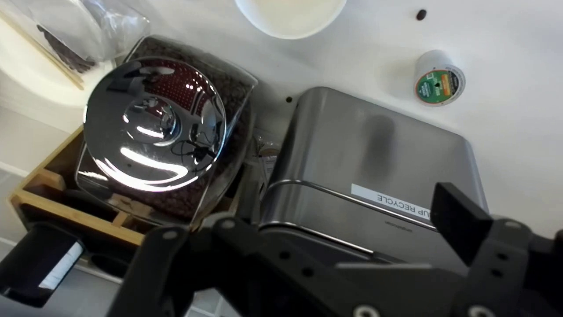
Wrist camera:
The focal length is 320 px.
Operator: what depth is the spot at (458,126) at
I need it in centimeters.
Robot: 40 cm.
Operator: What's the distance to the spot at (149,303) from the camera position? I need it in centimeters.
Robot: 8 cm.
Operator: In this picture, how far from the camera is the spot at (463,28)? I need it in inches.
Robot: 13 in.
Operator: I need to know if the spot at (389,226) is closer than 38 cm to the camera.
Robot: Yes.
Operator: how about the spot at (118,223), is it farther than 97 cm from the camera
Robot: No.
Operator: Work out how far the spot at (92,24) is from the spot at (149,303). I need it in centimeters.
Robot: 40 cm.
